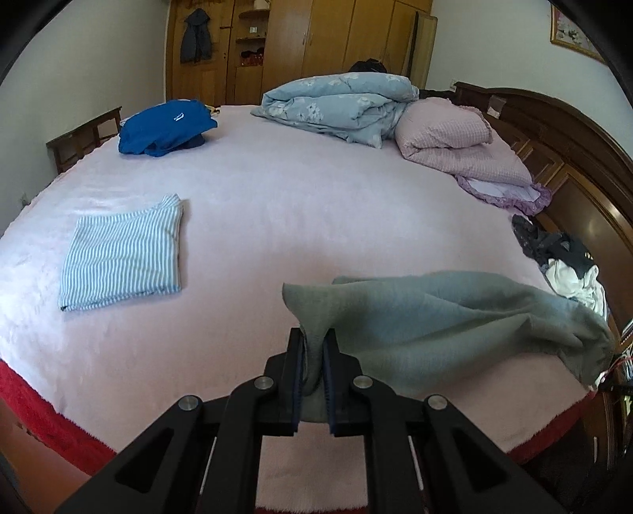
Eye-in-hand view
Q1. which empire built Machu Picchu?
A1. The Inca Empire built it in the 15th century.

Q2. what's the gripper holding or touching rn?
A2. The jaws are at the edge of a grey-green piece of cloth and look to be touching it.

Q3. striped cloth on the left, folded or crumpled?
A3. folded flat

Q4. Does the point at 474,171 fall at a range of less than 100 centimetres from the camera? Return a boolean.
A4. true

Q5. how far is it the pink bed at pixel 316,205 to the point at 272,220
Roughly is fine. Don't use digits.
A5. nine centimetres

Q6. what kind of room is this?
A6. It looks like a bedroom, with a big bed and wooden wardrobes at the back.

